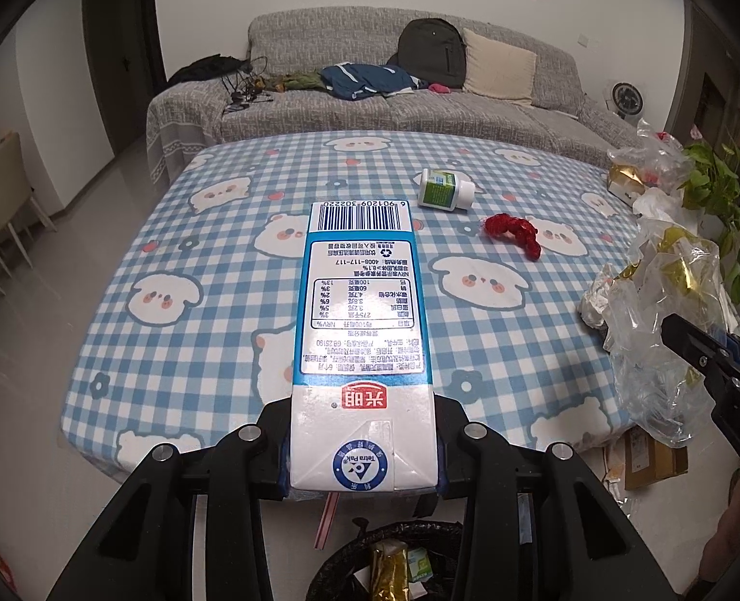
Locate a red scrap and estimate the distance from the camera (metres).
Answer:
[511,230], 0.325 metres

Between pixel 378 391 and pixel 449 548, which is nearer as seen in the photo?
pixel 378 391

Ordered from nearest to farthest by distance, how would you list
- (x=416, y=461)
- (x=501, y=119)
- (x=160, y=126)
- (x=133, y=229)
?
(x=416, y=461) < (x=160, y=126) < (x=501, y=119) < (x=133, y=229)

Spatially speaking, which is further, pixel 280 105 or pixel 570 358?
pixel 280 105

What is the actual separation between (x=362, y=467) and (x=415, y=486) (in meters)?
0.015

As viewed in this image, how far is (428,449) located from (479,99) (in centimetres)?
145.2

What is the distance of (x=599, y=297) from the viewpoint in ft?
0.781

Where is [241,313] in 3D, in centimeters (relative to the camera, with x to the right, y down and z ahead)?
(-11.8, 1.2, 25.6)

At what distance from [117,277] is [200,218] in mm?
142

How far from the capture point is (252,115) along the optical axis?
2.723ft

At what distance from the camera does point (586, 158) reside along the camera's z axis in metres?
0.947

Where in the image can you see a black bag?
(387,569)

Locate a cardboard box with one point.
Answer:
(654, 453)

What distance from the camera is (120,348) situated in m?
0.221

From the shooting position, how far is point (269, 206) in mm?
363

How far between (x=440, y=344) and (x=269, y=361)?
142mm

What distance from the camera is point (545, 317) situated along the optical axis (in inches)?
10.47

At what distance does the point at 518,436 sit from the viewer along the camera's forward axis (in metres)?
0.194

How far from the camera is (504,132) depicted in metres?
0.909

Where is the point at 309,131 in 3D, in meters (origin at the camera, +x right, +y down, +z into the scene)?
(-0.205, -0.588, 0.900)
